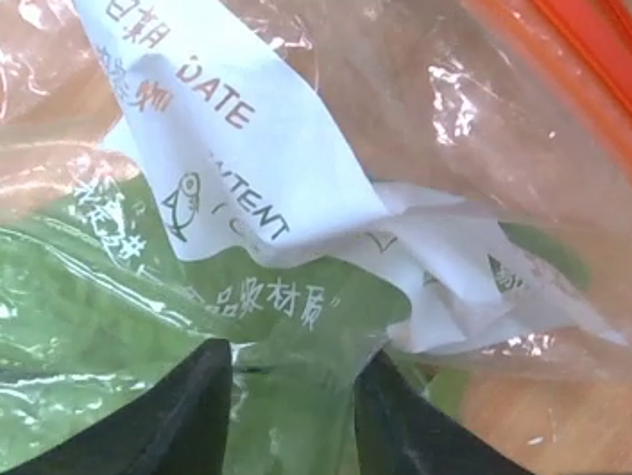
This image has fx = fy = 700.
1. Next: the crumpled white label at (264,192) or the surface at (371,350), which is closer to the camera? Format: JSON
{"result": "crumpled white label at (264,192)"}
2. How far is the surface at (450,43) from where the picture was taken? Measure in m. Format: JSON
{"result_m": 0.096}
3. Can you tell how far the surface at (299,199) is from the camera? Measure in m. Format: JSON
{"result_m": 0.104}
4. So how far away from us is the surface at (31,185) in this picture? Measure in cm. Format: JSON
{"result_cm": 19.0}
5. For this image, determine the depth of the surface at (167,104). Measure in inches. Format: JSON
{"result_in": 4.2}
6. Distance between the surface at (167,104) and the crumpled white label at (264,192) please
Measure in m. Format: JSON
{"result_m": 0.020}
